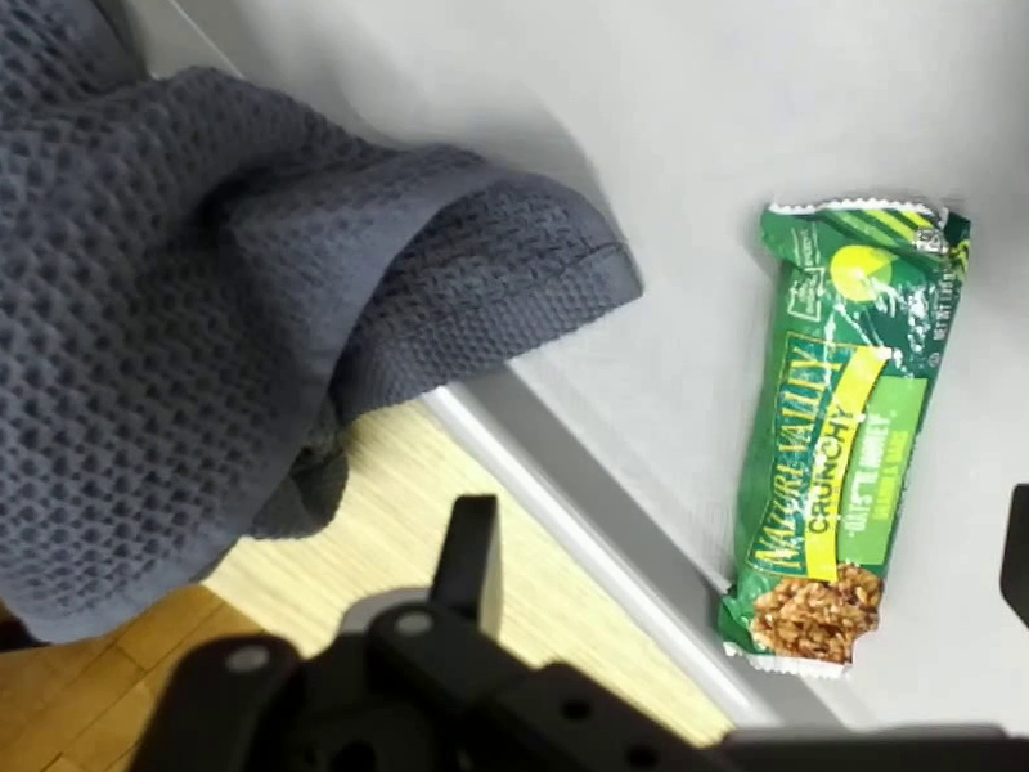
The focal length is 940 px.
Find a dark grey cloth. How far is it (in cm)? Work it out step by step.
Position in the image: (228, 274)
Edge pixels: (70, 638), (303, 106)
Span in the image = √((303 - 70)² + (638 - 106)²) = 581 px
Real span ≈ 13.2 cm
Distance = focal length × real span / span in the image = 940 × 13.2 / 581 = 21.4 cm
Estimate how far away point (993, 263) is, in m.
0.241
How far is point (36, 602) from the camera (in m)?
0.207
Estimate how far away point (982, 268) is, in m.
0.242
